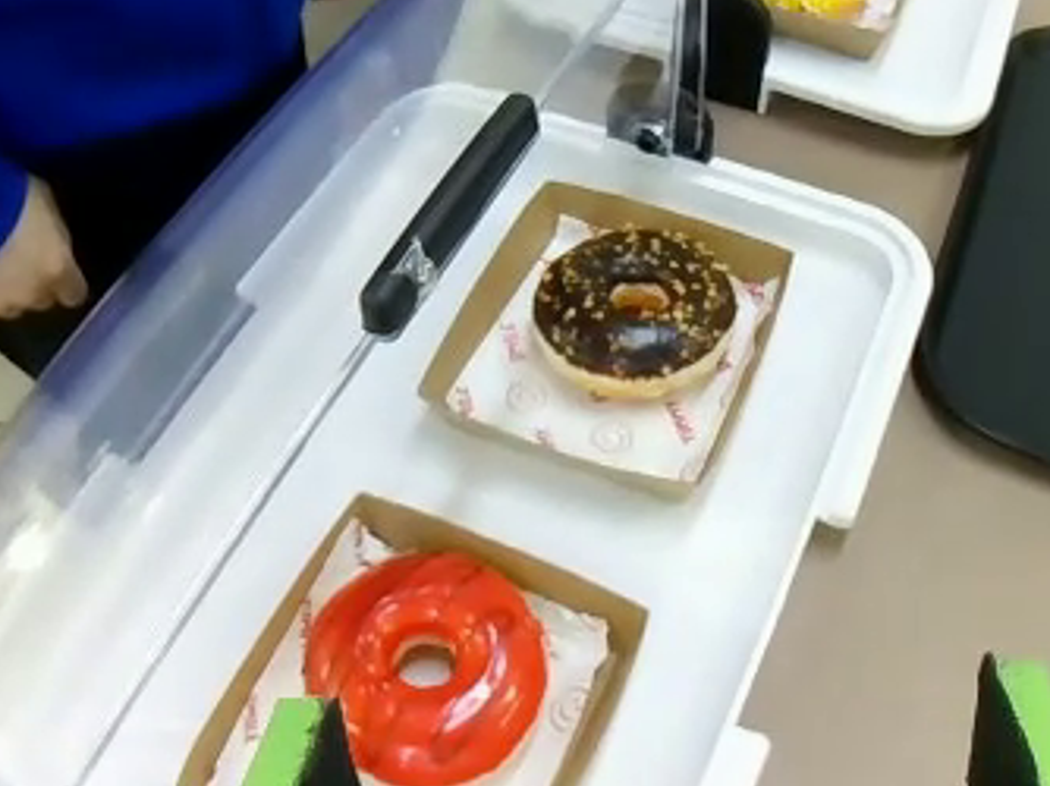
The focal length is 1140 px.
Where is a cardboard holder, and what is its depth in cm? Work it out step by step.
Pixel: (752, 259)
Endpoints: (472, 288), (753, 382)
Size in pixels = sqrt((753 - 472)**2 + (382 - 288)**2) = 296 px
Actual size ~ 13.7 cm
Distance from the camera = focal length * actual size / size in pixels = 1140 * 13.7 / 296 = 52.8 cm
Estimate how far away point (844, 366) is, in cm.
52.6
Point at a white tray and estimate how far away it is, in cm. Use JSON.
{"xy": [928, 86], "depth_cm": 65.1}
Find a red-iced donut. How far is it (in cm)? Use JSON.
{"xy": [438, 737], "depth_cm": 39.1}
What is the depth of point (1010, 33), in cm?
69.6
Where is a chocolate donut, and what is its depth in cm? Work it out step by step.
Pixel: (633, 306)
Endpoints: (536, 314), (737, 314)
Size in pixels = 737 - 536 = 201 px
Actual size ~ 9.1 cm
Distance from the camera = focal length * actual size / size in pixels = 1140 * 9.1 / 201 = 51.6 cm
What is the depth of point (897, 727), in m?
0.428
